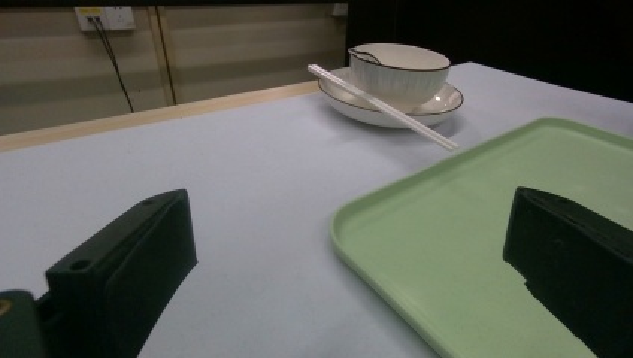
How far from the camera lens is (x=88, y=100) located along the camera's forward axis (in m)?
1.267

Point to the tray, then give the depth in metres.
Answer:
[476,224], 0.243 metres

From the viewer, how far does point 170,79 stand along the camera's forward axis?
4.664 ft

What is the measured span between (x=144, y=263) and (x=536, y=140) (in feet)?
1.378

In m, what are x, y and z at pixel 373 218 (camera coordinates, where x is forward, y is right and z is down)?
(0.241, 0.042, 0.029)

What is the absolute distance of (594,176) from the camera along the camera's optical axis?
1.023 ft

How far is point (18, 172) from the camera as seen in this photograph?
27.6cm

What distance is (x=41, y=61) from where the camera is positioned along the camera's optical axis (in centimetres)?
112.6

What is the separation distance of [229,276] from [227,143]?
171 mm

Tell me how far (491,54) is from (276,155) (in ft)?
3.738

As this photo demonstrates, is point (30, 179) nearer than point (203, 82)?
Yes

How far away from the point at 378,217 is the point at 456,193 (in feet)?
0.263

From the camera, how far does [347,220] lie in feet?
0.765

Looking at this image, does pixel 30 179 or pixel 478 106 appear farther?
pixel 478 106

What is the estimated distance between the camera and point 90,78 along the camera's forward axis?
4.047 feet

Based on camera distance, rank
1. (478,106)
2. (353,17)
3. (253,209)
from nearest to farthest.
(253,209) < (478,106) < (353,17)

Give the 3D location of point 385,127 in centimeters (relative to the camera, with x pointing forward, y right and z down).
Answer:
(38.5, 8.2, -6.1)

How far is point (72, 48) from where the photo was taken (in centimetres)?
115.7
